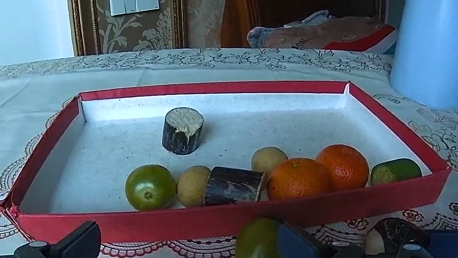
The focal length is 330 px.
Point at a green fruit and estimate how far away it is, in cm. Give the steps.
Location: (150, 186)
Opposite edges: (124, 189), (176, 184)
Size in the image = sqrt((176 - 124)**2 + (189 - 184)**2) = 52 px
Physical size ~ 3.4 cm
Depth = focal length * physical size / size in the image = 330 * 3.4 / 52 = 21.6 cm
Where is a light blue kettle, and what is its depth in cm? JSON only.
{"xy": [439, 52], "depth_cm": 35.7}
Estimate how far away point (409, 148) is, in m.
0.249
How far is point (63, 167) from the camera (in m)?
0.276
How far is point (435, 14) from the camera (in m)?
0.343
